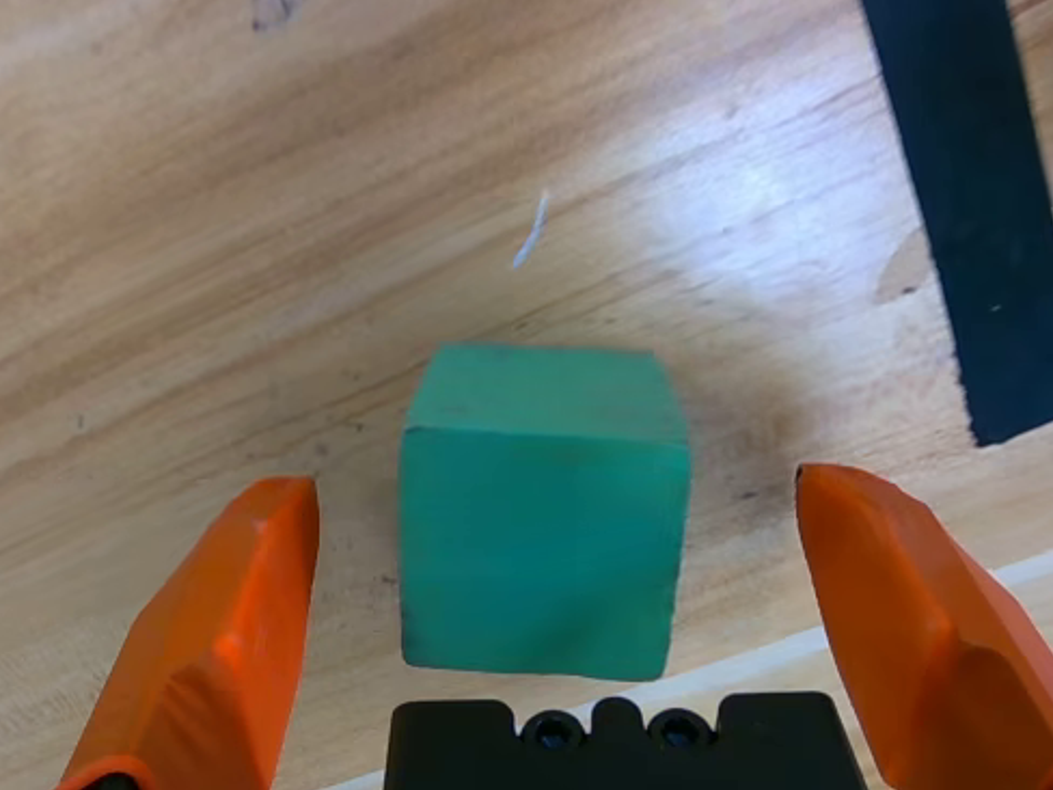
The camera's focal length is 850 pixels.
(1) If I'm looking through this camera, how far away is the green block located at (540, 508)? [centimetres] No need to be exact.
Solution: about 12 centimetres
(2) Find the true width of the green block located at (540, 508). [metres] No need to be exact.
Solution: about 0.04 metres
